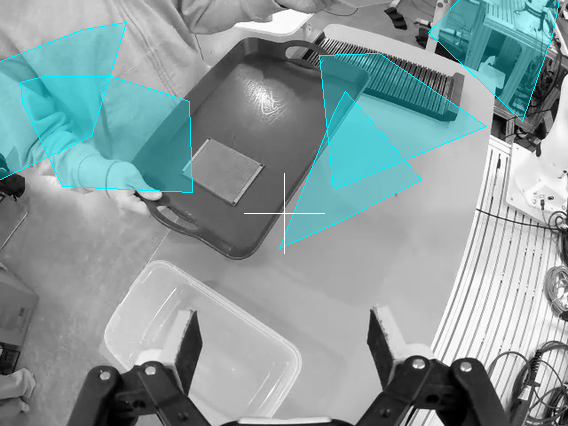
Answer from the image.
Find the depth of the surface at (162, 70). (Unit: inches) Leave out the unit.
23.9
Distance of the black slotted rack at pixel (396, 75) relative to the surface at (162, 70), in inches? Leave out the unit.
23.9
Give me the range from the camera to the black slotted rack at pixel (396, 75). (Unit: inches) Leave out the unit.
31.4
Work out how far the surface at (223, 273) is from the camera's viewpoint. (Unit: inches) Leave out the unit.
24.7
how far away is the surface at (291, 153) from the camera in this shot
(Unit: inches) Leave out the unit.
22.0
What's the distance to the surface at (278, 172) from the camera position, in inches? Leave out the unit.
21.7
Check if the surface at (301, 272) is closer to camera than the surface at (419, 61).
Yes.
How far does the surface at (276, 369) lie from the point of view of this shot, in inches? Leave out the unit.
21.4
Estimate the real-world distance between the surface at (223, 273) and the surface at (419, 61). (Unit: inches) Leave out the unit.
32.0
